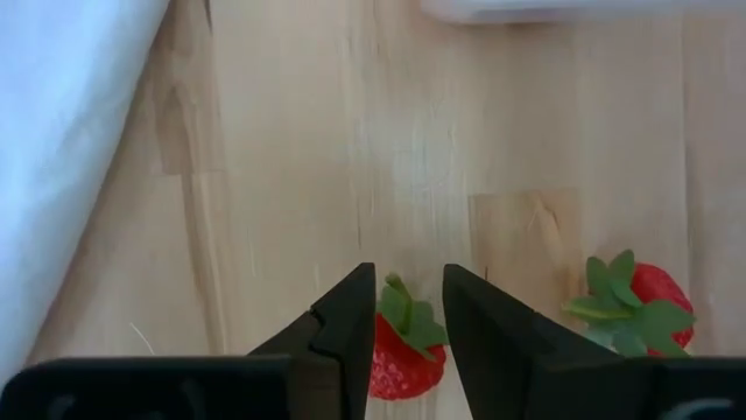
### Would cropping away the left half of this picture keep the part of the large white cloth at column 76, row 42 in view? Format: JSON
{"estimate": "no"}

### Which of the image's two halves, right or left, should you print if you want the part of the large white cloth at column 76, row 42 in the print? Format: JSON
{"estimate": "left"}

